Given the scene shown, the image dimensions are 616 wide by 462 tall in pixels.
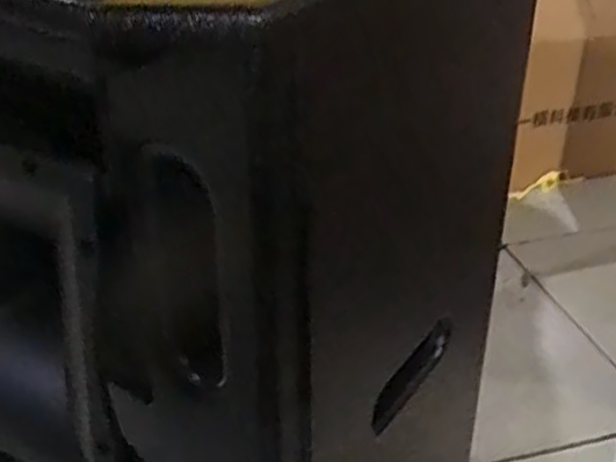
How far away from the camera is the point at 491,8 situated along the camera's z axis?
0.395 meters

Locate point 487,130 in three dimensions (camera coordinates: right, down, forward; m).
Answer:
(0.110, -0.062, 0.453)

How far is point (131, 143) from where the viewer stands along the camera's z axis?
0.315 m

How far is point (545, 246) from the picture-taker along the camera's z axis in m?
1.202

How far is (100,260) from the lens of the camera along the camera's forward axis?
0.380 meters

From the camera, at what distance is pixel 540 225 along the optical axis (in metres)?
1.246

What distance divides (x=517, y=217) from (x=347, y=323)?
920 mm

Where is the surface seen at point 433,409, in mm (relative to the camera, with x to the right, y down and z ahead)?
(88, 125, 528)

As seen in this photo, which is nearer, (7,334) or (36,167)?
(36,167)

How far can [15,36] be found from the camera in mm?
294

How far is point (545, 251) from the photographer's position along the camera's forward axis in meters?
1.190

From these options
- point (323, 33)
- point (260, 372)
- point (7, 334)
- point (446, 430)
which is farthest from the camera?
point (446, 430)

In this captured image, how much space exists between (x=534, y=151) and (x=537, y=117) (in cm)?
6.1

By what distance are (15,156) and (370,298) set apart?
196 mm

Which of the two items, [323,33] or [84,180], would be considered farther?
[84,180]

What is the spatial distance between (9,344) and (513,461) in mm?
595

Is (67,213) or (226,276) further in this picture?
(67,213)

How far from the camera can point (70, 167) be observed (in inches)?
13.28

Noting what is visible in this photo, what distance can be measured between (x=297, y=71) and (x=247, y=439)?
0.643 ft

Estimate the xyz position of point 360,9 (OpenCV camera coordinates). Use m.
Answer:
(0.020, -0.085, 0.281)

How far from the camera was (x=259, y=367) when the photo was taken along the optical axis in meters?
0.342

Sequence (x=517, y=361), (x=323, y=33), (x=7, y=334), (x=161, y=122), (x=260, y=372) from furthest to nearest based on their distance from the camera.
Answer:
(x=517, y=361) → (x=7, y=334) → (x=260, y=372) → (x=161, y=122) → (x=323, y=33)

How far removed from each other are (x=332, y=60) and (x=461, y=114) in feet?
0.514
